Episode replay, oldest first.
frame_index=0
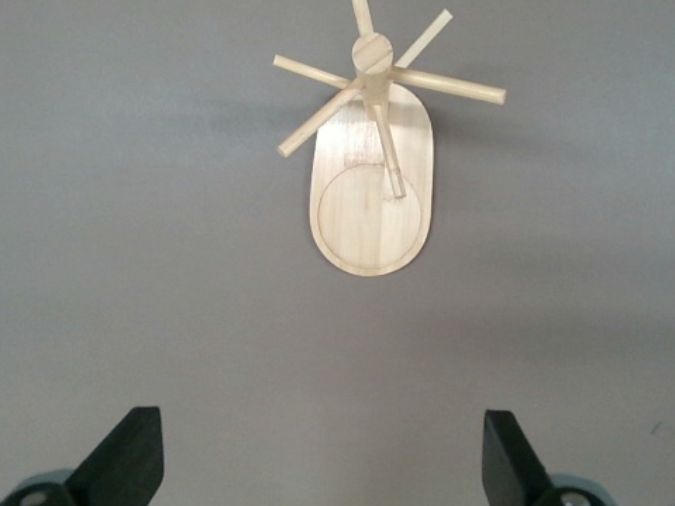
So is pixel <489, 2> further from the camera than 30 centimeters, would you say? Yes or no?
Yes.

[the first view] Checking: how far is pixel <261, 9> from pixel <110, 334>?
42 centimeters.

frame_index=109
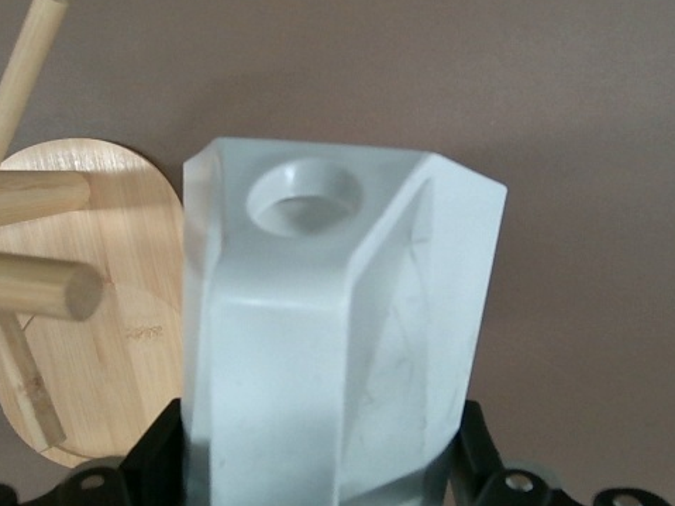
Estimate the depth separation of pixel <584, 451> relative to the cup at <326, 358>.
33 centimeters.

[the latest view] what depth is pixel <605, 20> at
39 centimeters.

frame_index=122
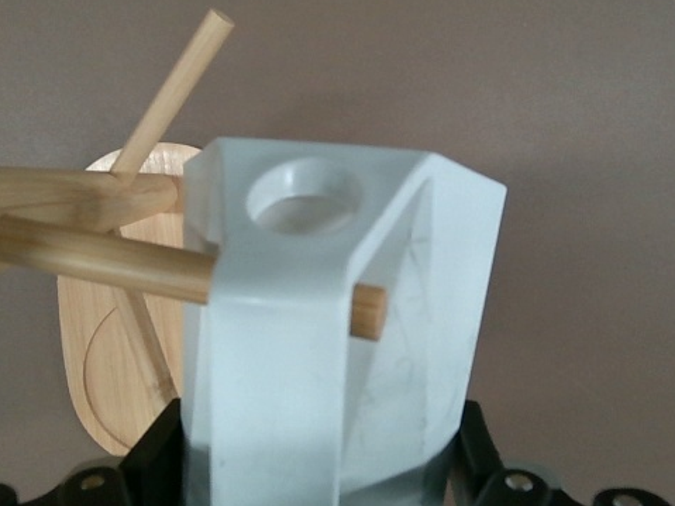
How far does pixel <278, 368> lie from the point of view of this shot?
11 centimeters.

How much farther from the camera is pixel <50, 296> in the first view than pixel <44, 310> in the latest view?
31 centimeters.

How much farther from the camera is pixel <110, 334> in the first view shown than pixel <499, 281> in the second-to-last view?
27 centimeters.

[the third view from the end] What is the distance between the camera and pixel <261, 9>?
61 centimeters.

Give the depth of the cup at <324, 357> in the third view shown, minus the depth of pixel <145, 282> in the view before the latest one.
-25 centimeters.

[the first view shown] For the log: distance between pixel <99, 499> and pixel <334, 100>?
33 centimeters.

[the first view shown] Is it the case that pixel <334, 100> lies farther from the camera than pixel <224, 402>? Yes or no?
No.

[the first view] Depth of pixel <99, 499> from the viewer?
12 centimeters.

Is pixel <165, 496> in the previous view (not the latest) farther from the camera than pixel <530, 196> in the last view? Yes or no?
No.

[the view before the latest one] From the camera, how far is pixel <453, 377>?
16 centimeters.

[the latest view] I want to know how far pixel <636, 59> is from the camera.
40 centimeters.

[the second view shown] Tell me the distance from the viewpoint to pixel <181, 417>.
14 centimeters.

